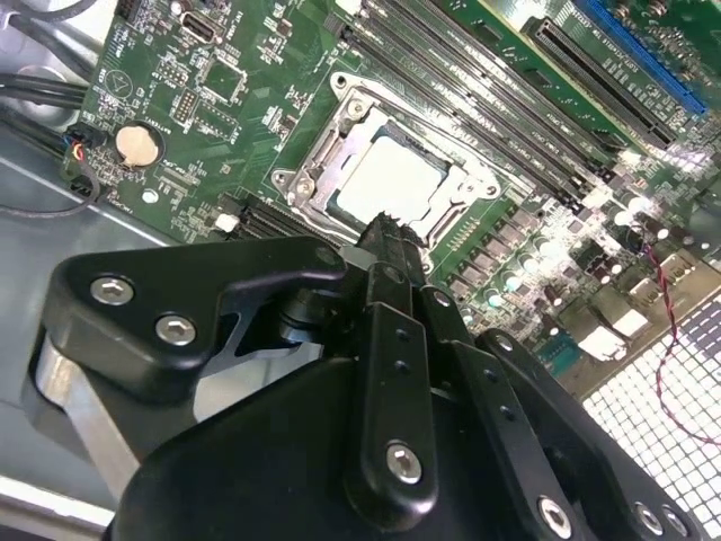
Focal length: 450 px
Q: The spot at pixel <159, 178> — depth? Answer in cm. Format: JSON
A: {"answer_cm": 22.9}
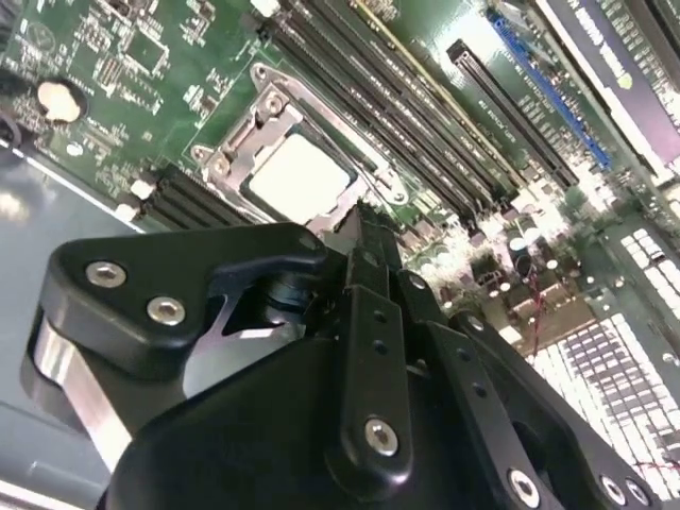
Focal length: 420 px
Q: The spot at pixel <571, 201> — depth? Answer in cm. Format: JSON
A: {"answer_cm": 22.3}
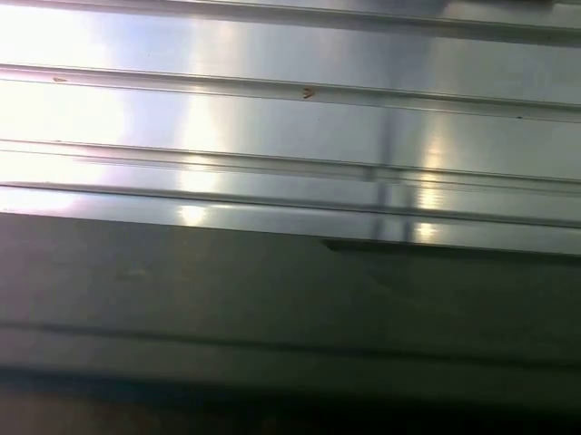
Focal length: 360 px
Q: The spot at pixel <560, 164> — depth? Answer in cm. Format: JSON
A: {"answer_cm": 20.5}
